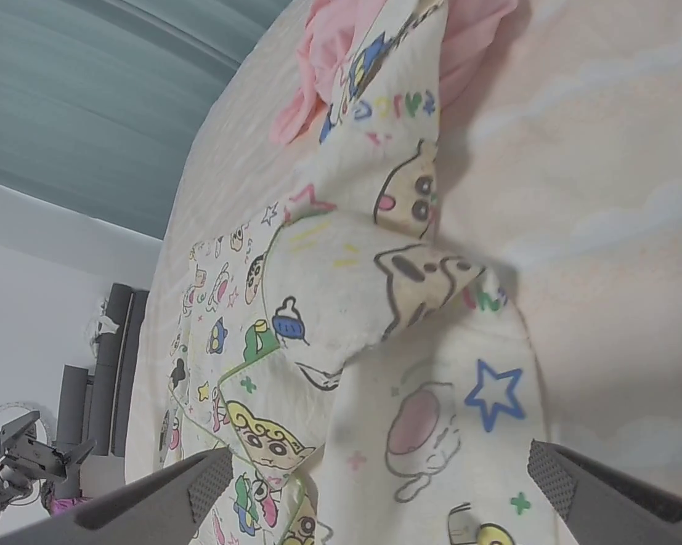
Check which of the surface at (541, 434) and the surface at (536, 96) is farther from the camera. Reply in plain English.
The surface at (536, 96) is further away.
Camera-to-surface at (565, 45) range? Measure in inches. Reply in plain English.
The camera is 4.8 inches from the surface at (565, 45).
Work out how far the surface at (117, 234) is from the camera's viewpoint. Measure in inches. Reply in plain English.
It's roughly 87.2 inches from the lens.
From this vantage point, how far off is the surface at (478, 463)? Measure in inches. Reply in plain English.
I'd estimate 3.9 inches.
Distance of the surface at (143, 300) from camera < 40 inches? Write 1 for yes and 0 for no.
0
